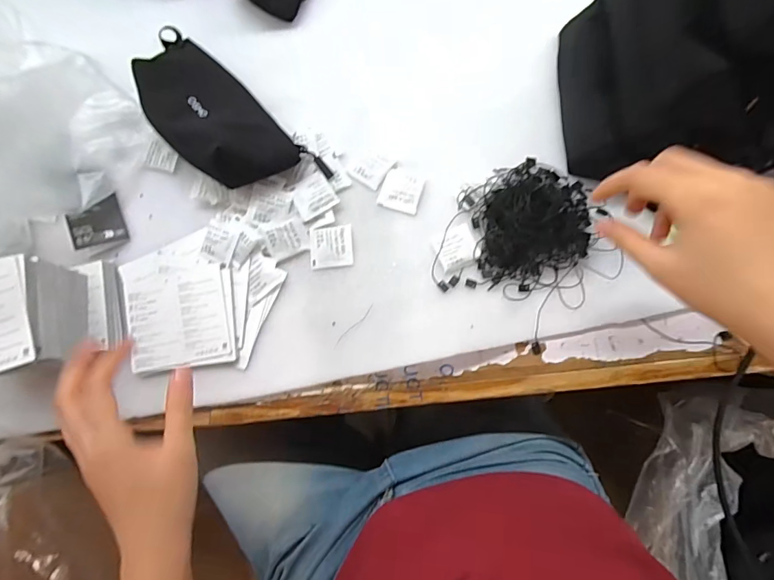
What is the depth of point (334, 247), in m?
0.43
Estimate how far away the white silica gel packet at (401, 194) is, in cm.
43.1
